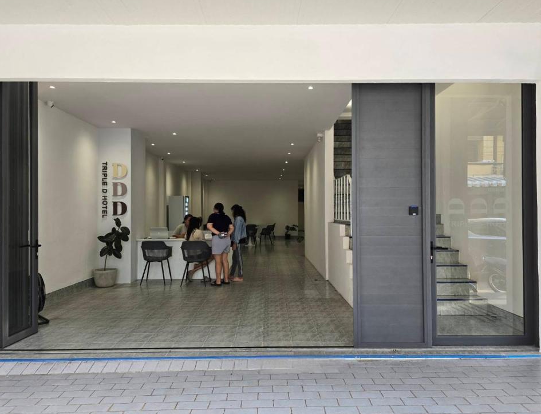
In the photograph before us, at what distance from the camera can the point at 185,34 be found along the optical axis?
400 centimetres

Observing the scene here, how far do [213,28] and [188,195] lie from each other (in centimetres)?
1389

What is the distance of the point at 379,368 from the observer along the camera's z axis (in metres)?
3.79

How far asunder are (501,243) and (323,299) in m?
2.94

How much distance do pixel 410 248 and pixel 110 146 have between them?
6.41m

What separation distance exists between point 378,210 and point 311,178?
23.4 ft

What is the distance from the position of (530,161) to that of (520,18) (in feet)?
4.56

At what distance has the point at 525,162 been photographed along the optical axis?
14.0 ft

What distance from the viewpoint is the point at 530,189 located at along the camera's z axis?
14.0 feet

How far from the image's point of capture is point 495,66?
160 inches

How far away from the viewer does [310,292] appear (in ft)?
23.9

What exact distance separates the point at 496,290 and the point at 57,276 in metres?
6.32

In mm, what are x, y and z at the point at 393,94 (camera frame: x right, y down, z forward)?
(1265, -1160, 4260)

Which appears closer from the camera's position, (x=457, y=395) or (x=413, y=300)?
(x=457, y=395)

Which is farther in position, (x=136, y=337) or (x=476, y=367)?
(x=136, y=337)

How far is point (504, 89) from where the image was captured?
14.4 feet

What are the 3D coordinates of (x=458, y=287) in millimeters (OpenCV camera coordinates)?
(1965, 842, 4325)

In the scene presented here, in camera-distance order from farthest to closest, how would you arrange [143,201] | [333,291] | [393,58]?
[143,201] > [333,291] > [393,58]

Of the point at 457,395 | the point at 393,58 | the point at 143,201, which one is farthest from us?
the point at 143,201

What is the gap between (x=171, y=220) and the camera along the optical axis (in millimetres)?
13998

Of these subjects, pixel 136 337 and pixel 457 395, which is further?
pixel 136 337

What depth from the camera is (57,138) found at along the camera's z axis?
22.1 feet

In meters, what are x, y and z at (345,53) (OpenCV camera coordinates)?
(0.73, -1.50, 4.03)
